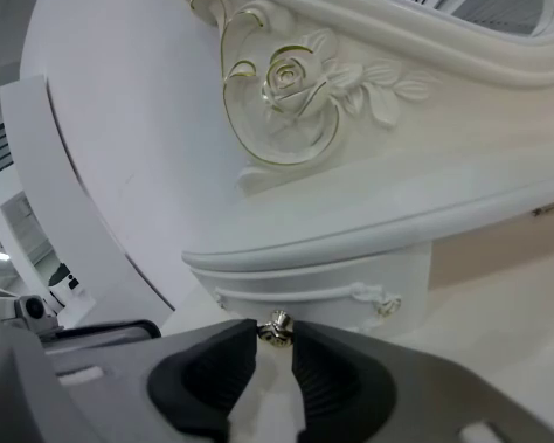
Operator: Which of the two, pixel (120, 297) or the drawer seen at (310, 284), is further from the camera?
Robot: Pixel (120, 297).
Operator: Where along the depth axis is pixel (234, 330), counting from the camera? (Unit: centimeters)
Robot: Approximately 8.5 cm.
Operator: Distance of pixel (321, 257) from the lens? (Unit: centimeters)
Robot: Approximately 7.7 cm.
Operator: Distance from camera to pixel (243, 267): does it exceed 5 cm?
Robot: Yes.
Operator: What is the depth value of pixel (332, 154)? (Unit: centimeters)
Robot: Approximately 17.6 cm.
